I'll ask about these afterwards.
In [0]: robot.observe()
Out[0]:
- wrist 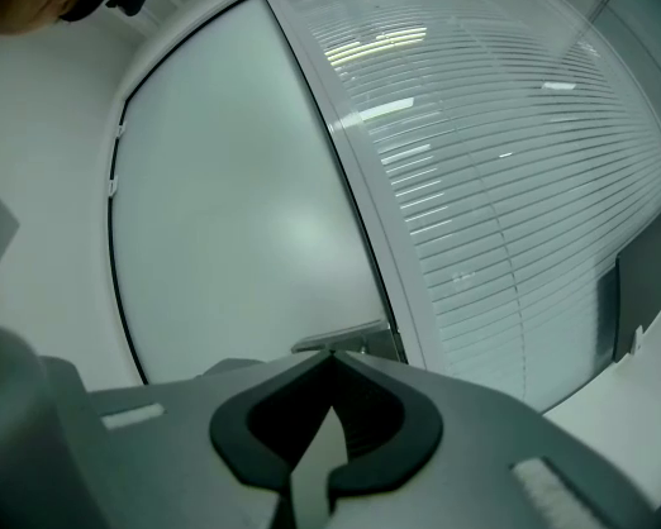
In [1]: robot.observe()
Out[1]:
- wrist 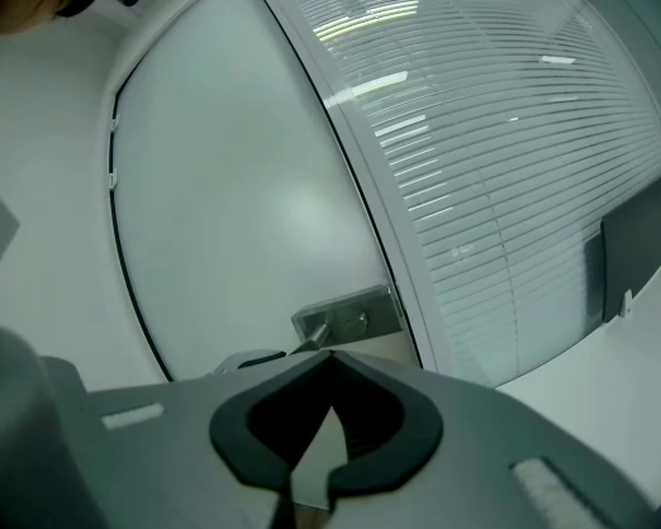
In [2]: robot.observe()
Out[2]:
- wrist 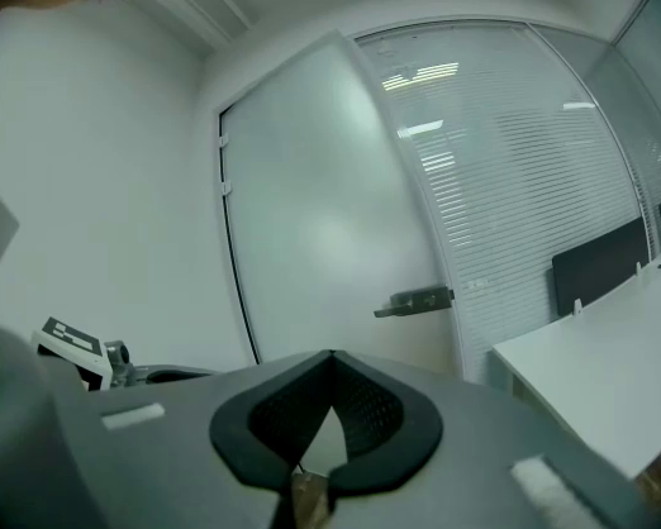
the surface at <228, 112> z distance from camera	93.9 cm
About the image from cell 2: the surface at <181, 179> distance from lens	90.6 cm
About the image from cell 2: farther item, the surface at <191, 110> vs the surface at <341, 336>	The surface at <191, 110>
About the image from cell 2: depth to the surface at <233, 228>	88.9 cm
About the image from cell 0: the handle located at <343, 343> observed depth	27.6 cm
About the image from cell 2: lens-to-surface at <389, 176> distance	66.0 cm
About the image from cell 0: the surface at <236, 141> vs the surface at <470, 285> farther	The surface at <236, 141>
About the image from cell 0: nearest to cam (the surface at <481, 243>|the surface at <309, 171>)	The surface at <481, 243>
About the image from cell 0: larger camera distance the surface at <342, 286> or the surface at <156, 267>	The surface at <156, 267>
